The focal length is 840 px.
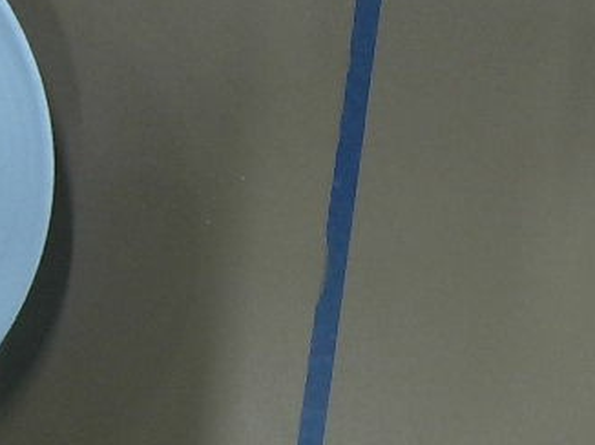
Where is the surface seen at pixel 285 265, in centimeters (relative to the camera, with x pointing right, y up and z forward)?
(-0.4, -1.7, 33.7)

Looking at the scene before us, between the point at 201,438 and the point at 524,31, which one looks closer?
the point at 524,31

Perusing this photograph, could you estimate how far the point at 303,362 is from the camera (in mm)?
340

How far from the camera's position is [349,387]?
0.340 metres

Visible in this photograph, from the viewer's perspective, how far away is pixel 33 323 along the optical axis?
34.6 centimetres

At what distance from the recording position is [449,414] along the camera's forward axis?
338 mm

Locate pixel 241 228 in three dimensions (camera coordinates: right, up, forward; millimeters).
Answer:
(-22, -2, 337)

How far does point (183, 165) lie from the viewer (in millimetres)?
337

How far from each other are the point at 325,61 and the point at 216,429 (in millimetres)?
152

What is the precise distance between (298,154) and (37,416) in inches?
5.74

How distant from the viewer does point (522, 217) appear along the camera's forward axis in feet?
1.080

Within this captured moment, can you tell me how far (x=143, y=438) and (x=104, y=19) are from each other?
166 mm

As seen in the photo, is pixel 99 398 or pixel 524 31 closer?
pixel 524 31

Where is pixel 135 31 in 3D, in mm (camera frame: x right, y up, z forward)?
(-62, 74, 334)

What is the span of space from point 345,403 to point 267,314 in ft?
0.156

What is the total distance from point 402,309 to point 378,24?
0.371ft

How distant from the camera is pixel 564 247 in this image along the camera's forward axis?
32.9 cm

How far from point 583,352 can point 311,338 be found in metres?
0.109

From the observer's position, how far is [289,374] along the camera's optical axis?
34.1 cm

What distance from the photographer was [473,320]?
1.095 feet
